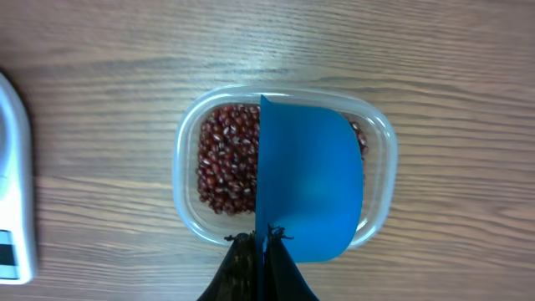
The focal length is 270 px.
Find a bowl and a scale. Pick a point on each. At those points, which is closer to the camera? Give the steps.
Bowl: pixel (212, 226), depth ≈ 20.5 cm
Scale: pixel (17, 237), depth ≈ 24.5 cm
Depths: 20.5 < 24.5
Closer: bowl
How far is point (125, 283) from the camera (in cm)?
28.0
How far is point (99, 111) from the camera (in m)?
0.248
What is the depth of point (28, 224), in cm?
24.9
